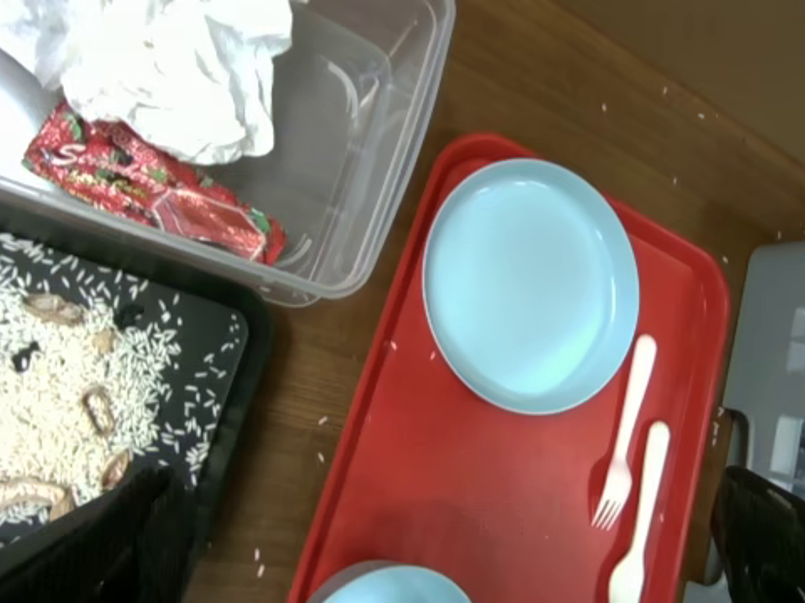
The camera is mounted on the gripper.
Operator: Compute the depth of the plate at (529,258) in camera coordinates. Round it. Write numbers in words.
Robot: Forty-one centimetres
Operator: What three-part shift, in the hand's frame, reaches the white napkin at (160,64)? Round it. Write numbers in words.
Robot: Fifteen centimetres to the left, six centimetres up and twenty-four centimetres forward
Operator: is the plate at (529,258) more right than the gripper fingers
Write 1 for yes and 0 for no.
Robot: 1
